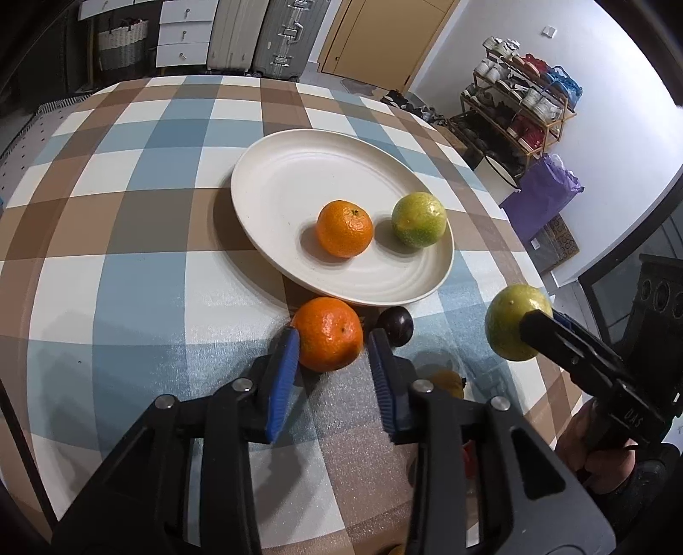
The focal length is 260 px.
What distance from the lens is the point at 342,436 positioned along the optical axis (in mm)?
132

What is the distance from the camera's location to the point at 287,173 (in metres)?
0.23

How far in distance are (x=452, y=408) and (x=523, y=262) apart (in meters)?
0.36

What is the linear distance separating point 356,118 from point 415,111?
1.63 meters

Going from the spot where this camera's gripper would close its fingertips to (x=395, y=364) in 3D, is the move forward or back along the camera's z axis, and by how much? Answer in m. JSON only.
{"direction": "back", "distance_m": 0.035}

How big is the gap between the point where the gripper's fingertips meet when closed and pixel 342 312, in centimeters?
1.3

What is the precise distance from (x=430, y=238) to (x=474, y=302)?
0.09 meters

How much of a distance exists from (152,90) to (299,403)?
44.4 cm

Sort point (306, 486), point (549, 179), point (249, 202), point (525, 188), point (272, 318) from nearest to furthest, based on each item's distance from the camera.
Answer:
point (306, 486) < point (272, 318) < point (249, 202) < point (549, 179) < point (525, 188)

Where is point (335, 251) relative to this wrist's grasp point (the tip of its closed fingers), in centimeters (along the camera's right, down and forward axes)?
(0.0, -4.6, 5.0)

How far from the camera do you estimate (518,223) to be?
1160 mm

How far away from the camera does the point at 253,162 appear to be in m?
0.20

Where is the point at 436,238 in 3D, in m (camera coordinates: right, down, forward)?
(0.085, -0.025, 0.208)

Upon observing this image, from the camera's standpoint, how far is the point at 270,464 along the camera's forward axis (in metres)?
0.11

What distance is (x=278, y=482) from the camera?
0.10 metres

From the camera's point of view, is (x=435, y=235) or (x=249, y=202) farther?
(x=435, y=235)

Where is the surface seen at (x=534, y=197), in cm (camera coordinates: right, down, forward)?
(102.7, -36.7, 103.2)

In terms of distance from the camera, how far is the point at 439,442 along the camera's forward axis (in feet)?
0.18

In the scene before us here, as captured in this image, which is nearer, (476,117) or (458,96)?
(476,117)

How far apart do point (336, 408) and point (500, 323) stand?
0.354 ft

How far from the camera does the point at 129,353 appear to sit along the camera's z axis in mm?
111

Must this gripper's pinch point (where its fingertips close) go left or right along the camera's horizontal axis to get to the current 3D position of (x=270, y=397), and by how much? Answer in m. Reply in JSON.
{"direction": "left", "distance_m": 0.021}

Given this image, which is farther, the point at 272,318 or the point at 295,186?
the point at 295,186

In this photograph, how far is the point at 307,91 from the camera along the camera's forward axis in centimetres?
37.7

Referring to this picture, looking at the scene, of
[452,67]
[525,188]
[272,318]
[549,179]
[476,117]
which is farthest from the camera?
[452,67]

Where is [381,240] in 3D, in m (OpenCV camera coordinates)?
(0.041, -0.024, 0.225)

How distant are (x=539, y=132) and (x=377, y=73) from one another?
61.80 inches
